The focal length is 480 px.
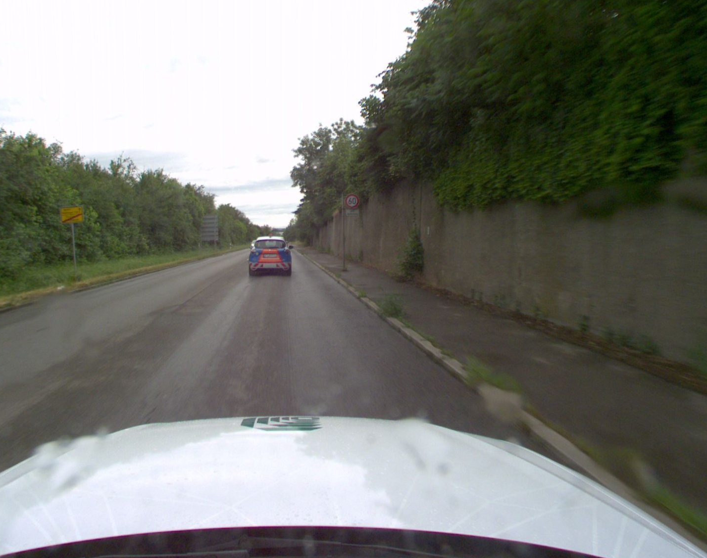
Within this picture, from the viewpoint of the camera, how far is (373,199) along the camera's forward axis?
22559 mm

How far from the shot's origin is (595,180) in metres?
6.59

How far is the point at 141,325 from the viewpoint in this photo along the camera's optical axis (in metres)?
8.07

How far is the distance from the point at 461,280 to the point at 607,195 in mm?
5411

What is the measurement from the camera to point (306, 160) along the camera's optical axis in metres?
47.0

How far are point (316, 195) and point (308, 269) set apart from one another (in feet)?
82.7

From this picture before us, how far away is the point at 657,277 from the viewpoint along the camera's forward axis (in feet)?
19.7

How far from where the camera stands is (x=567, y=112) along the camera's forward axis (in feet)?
23.6

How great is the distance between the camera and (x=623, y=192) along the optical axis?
20.8 ft

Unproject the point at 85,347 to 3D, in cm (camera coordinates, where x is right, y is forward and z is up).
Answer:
(-386, 646, -98)

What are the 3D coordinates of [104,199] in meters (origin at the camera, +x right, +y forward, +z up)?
(-15.81, 27.78, 4.87)

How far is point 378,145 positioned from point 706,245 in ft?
44.9

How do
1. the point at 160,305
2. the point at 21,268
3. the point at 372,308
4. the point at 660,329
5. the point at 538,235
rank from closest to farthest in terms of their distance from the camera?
1. the point at 660,329
2. the point at 538,235
3. the point at 372,308
4. the point at 160,305
5. the point at 21,268

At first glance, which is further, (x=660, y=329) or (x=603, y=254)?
(x=603, y=254)

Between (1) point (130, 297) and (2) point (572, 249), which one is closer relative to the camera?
(2) point (572, 249)

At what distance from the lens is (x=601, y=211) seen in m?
6.90

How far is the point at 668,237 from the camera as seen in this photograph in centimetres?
585

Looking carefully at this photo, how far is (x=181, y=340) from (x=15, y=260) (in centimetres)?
1165

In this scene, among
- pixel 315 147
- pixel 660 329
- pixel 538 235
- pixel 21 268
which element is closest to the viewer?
pixel 660 329

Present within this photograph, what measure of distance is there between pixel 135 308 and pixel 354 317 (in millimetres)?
4970

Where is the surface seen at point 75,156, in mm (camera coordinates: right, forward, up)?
(-19792, 30656, 8501)

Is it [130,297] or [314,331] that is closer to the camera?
[314,331]

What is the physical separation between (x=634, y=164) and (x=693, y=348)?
200 cm
